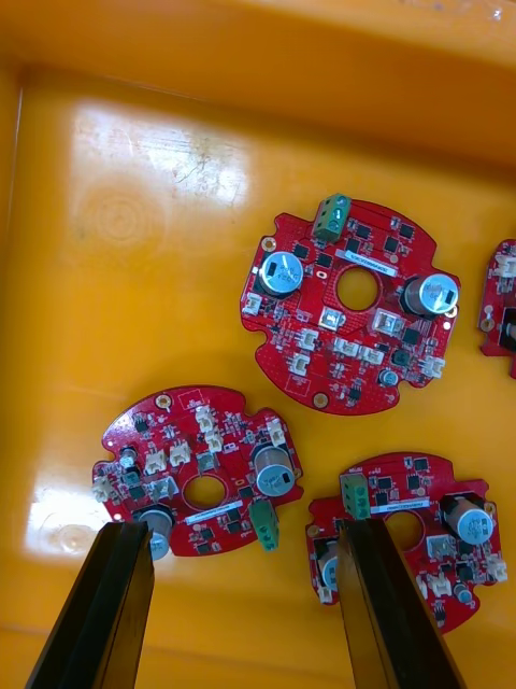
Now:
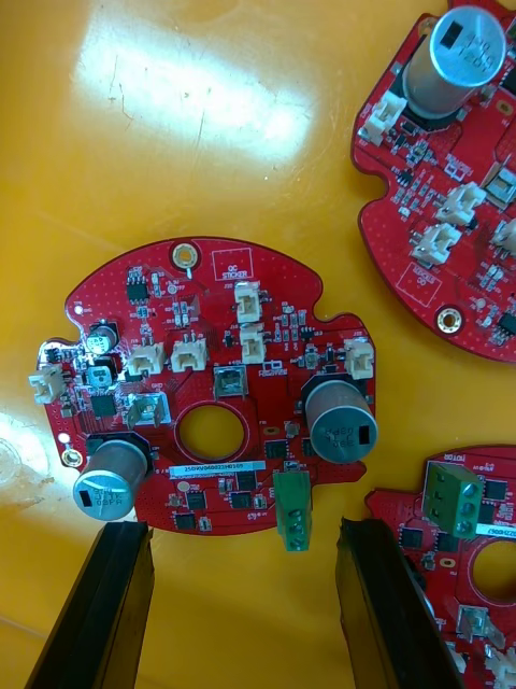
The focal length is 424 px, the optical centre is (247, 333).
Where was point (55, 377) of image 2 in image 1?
[105, 484]
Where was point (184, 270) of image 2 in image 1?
[165, 409]
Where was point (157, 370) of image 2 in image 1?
[163, 468]
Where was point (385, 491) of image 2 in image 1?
[319, 500]
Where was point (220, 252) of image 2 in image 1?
[183, 394]
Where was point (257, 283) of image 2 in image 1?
[207, 406]
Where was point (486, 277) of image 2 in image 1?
[335, 371]
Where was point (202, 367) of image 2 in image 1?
[188, 460]
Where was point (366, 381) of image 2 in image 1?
[283, 444]
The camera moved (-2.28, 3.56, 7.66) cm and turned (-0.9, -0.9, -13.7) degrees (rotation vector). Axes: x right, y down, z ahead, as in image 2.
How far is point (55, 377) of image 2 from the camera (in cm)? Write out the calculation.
Match in image 1: (105, 484)
Lens distortion: small
With the camera's turn undone = (105, 484) rotated by (0.9, 0.9, 13.7) degrees = (82, 439)
Disparity in y = 439 - 377 = 62 px
Pixels from centre = 439 - 333 = 106 px
Depth = (focal length * move down - pixels from centre * move ahead) / disparity = (424 * 3.56 - 106 * 7.66) / 62 = (1509.44 - 811.96) / 62 = 697.48 / 62 = 11.2 cm
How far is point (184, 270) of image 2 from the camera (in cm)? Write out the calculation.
Match in image 1: (165, 409)
Lens distortion: small
With the camera's turn undone = (165, 409) rotated by (0.9, 0.9, 13.7) degrees = (157, 381)
Disparity in y = 381 - 270 = 111 px
Pixels from centre = 381 - 333 = 48 px
Depth = (focal length * move down - pixels from centre * move ahead) / disparity = (424 * 3.56 - 48 * 7.66) / 111 = (1509.44 - 367.68) / 111 = 1141.76 / 111 = 10.3 cm
